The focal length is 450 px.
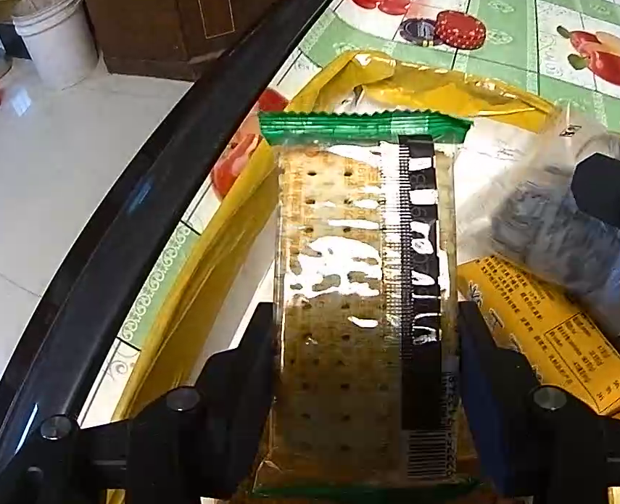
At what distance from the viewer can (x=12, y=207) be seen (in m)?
1.226

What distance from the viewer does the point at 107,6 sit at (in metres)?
1.259

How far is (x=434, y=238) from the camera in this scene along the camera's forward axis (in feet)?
0.346

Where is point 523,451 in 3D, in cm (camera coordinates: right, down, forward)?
(3.6, 3.7, 6.7)

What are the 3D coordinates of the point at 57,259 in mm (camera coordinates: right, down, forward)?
(-712, 42, 1117)

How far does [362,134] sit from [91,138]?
4.908ft

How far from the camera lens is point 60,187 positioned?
4.107 feet

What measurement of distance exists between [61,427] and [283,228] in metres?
0.070

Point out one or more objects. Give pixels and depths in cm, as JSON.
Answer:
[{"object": "long cracker packet", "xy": [359, 288], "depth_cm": 10.4}, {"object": "yellow tray", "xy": [444, 85], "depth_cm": 19.6}]

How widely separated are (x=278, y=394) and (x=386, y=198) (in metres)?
0.054

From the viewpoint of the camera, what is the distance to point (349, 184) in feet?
0.363

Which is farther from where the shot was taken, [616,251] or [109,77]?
[109,77]

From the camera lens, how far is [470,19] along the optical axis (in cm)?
28.0

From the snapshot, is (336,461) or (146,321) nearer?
(336,461)

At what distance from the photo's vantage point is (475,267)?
16.4 cm

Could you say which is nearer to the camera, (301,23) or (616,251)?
(616,251)

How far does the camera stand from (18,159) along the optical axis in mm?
1335

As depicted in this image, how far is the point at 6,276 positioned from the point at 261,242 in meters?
1.272
